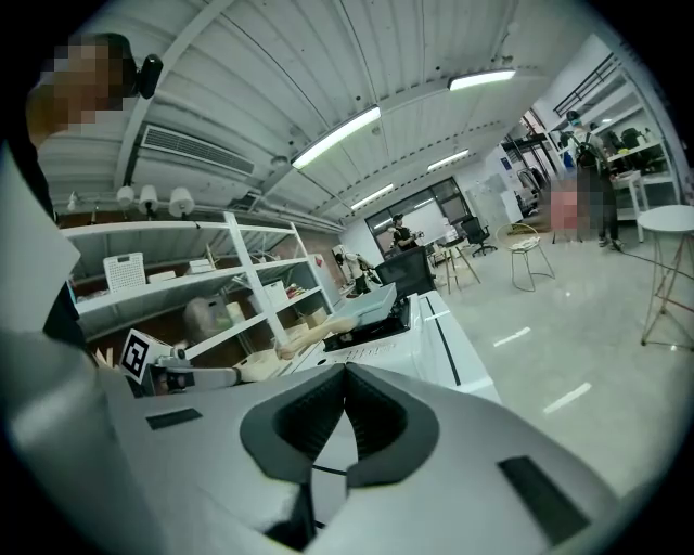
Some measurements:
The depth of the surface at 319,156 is 221.8 centimeters.
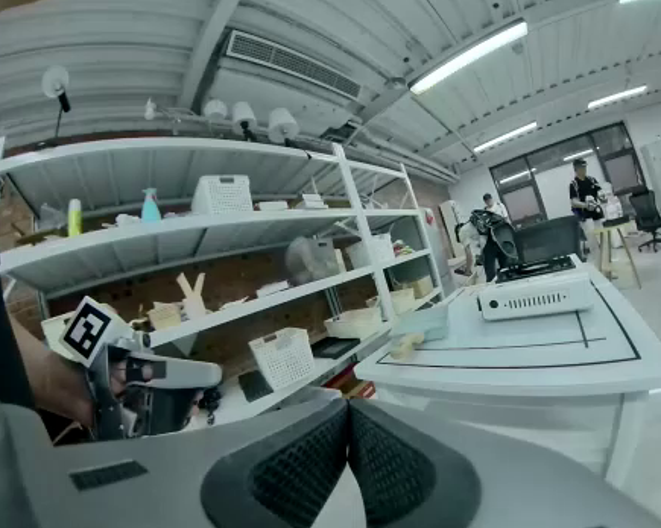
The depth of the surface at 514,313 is 42.6 centimeters.
